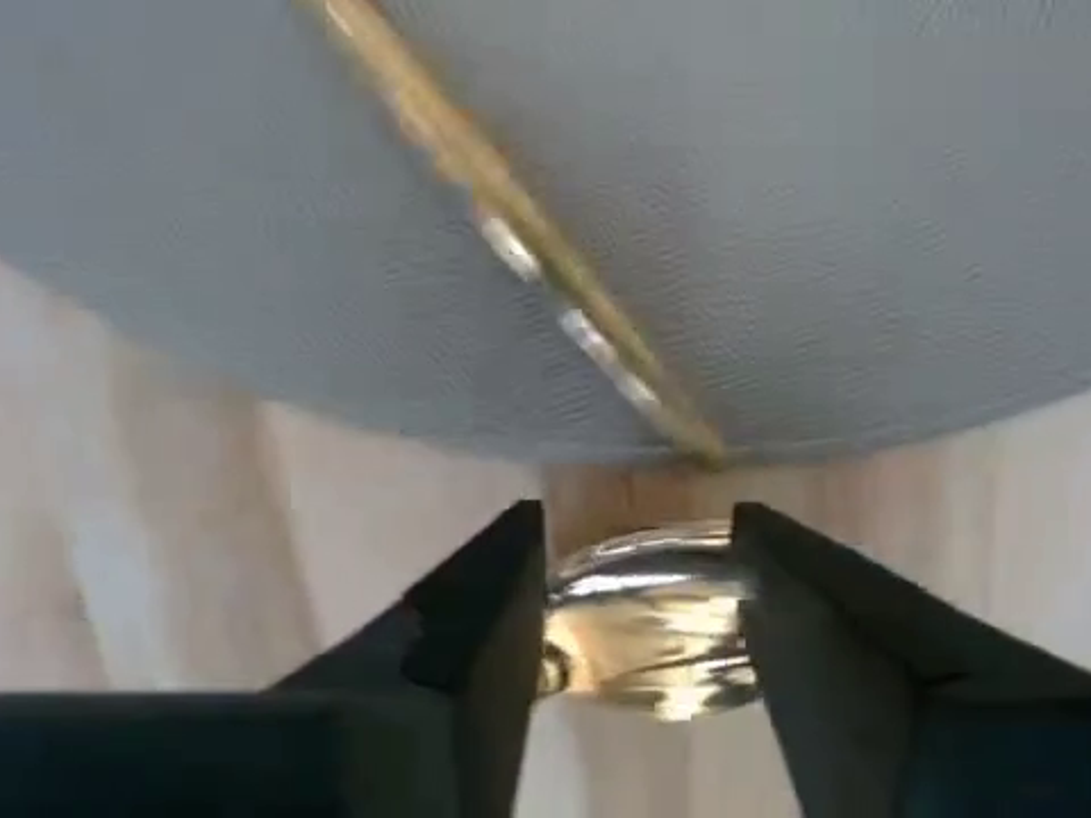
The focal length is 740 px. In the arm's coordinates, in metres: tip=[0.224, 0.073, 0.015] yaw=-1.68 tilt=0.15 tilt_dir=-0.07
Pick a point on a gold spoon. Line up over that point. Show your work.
Gold spoon: at (637, 614)
Where the gripper would land: (648, 531)
Offset right in the picture ≈ -0.002 m
Offset up in the picture ≈ -0.012 m
Picture right, in the arm's axes = (cos(yaw), sin(yaw)) = (cos(-1.68), sin(-1.68)) = (-0.109, -0.994)
Picture up, in the arm's axes = (-sin(yaw), cos(yaw)) = (0.994, -0.109)
Move = offset right · picture right + offset up · picture up = -0.002 · (-0.109, -0.994) + (-0.012) · (0.994, -0.109) = (-0.012, 0.003) m
Goal = tip + move = (0.224, 0.073) + (-0.012, 0.003) = (0.212, 0.076) m
Length of the move = √((-0.012)² + 0.003²) = 0.012 m
Already lined up (within 0.02 m)? 0.012 < 0.02, so yes
